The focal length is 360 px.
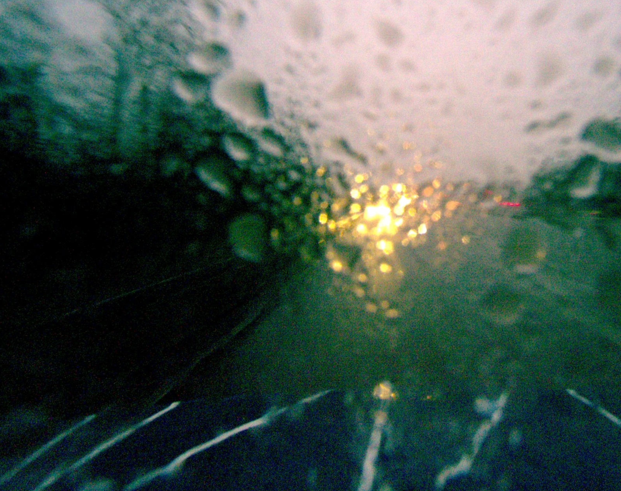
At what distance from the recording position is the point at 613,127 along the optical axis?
5253 cm

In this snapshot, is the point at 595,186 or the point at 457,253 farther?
the point at 595,186

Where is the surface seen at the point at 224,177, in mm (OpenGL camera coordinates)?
(-5516, 4517, -25083)

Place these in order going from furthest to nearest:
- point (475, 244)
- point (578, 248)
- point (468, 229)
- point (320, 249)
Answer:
1. point (468, 229)
2. point (320, 249)
3. point (475, 244)
4. point (578, 248)

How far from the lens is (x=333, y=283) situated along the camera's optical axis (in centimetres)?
802

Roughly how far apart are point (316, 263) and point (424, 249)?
3940mm

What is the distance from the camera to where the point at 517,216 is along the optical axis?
121 ft

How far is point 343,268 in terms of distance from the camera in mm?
9921

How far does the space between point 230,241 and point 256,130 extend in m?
23.5

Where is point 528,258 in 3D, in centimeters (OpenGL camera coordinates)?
(613, -43, -911)

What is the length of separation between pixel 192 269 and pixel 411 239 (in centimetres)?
883

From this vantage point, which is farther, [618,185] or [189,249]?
[618,185]

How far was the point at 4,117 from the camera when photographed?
1503 inches

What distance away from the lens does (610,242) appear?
1223cm

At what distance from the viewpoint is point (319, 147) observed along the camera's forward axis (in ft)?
211

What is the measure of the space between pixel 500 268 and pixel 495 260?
1151mm

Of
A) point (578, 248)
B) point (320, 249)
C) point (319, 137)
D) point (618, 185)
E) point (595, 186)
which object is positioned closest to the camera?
point (578, 248)

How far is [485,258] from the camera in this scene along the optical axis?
9.52 metres

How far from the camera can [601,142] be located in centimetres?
5907

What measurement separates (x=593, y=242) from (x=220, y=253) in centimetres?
1480

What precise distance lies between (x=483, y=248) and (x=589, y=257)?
3.37m

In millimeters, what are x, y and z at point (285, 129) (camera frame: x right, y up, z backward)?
(-4072, 19801, -61534)
